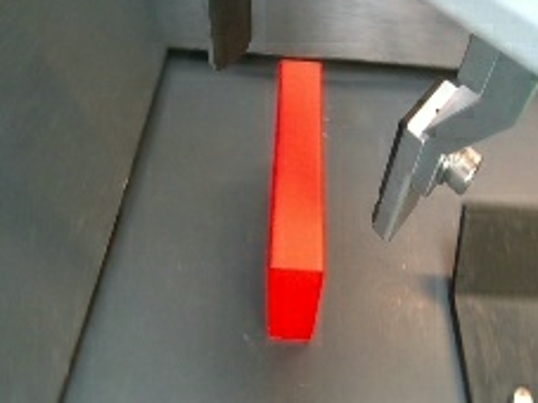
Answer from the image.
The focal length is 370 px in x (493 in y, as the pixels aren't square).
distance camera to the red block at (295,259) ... 0.156 meters
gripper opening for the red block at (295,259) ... 0.024 meters
